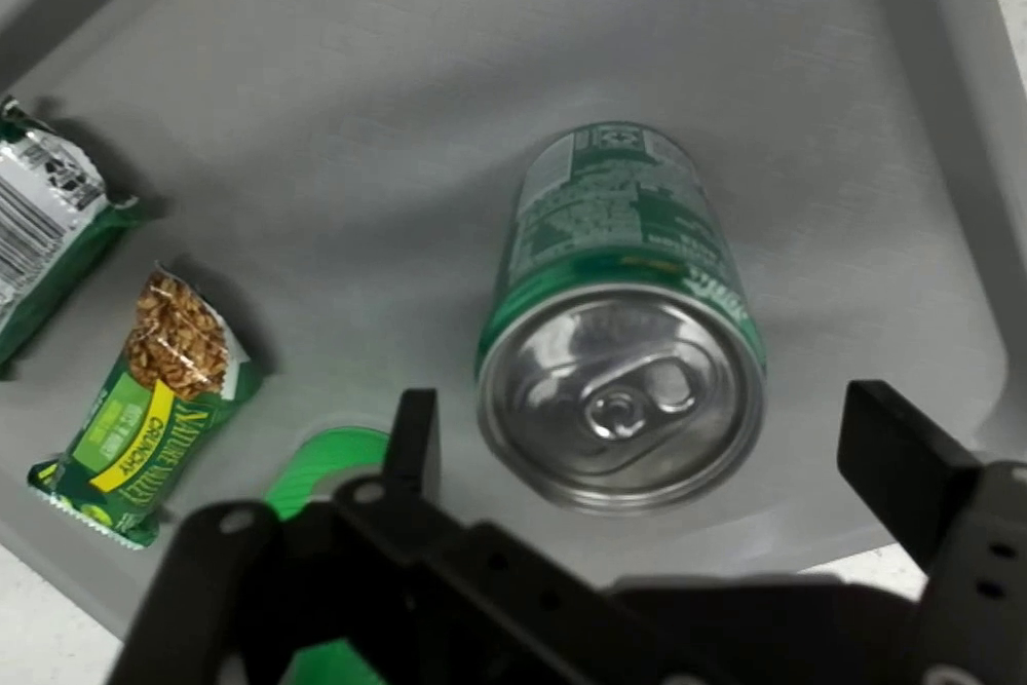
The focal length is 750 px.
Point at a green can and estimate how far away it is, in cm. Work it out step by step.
Pixel: (622, 355)
Edge pixels: (489, 317), (751, 317)
Span in the image = 751 - 489 = 262 px
Actual span ~ 4.8 cm
Distance from the camera = focal length * actual span / span in the image = 750 * 4.8 / 262 = 13.7 cm
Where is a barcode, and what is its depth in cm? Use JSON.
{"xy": [11, 234], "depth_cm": 23.4}
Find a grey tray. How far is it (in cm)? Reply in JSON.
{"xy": [321, 106], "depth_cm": 22.7}
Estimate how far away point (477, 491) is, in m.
0.302
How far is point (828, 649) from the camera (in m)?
0.083
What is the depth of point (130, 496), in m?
0.291
